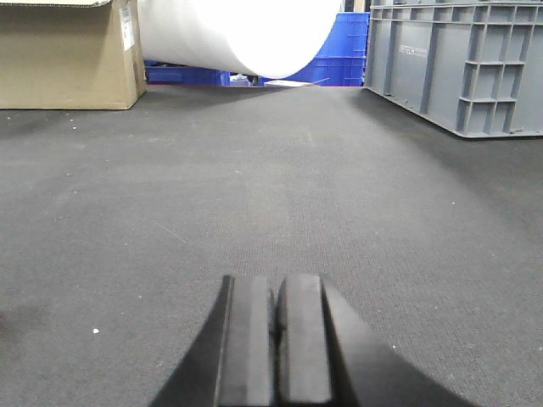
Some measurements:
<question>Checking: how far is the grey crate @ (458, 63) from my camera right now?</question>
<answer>77.0 centimeters, roughly.</answer>
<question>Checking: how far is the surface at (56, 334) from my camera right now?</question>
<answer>31.8 centimeters, roughly.</answer>
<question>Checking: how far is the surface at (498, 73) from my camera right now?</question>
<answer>73.3 centimeters, roughly.</answer>
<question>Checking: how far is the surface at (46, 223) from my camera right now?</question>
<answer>48.2 centimeters, roughly.</answer>
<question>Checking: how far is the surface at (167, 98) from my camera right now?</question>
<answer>113.1 centimeters, roughly.</answer>
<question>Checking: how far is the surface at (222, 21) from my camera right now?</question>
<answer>98.7 centimeters, roughly.</answer>
